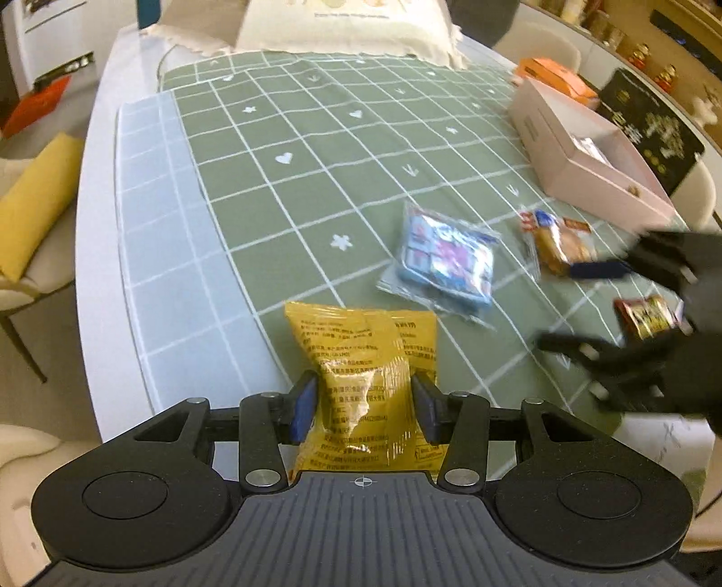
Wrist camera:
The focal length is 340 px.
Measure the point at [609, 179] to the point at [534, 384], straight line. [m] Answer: About 0.251 m.
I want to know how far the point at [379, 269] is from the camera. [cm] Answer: About 21.9 cm.
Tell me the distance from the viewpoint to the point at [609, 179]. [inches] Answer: About 10.8 in.
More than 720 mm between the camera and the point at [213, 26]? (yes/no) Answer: No.
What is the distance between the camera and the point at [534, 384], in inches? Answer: About 7.7 in.
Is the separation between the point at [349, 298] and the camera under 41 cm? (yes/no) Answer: Yes.
